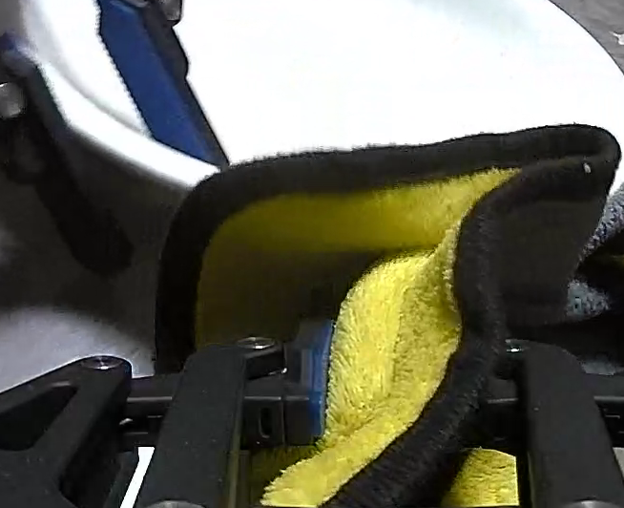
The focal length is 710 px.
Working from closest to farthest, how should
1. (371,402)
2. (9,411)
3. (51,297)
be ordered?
1. (9,411)
2. (371,402)
3. (51,297)

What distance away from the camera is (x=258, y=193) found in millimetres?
131

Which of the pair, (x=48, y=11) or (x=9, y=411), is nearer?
(x=9, y=411)

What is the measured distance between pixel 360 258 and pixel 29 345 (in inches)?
3.24

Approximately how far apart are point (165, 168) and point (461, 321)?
0.257ft

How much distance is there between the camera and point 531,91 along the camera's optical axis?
25.9 centimetres

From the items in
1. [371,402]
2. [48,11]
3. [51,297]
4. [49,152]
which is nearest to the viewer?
[371,402]

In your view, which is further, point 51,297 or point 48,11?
point 48,11

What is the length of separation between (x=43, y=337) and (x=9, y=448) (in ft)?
0.292

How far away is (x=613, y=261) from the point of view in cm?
15.8

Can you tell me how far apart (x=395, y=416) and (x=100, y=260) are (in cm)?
9.3

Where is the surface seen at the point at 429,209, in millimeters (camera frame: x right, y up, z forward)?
(23, 9, 137)

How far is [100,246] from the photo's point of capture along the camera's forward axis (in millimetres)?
164

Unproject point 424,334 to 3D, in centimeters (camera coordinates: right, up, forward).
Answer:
(1.7, -1.3, 11.1)

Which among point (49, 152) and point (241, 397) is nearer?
point (241, 397)

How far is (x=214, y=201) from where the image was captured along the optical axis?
13.2 centimetres

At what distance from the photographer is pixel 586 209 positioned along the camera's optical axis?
0.423 ft

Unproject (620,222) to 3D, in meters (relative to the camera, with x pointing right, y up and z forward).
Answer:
(0.074, 0.006, 0.161)

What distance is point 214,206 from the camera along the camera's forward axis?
0.433 ft

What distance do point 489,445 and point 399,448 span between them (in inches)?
0.53

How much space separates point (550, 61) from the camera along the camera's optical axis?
26.3cm

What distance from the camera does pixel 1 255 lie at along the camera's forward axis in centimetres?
17.6

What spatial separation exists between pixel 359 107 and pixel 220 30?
66 mm
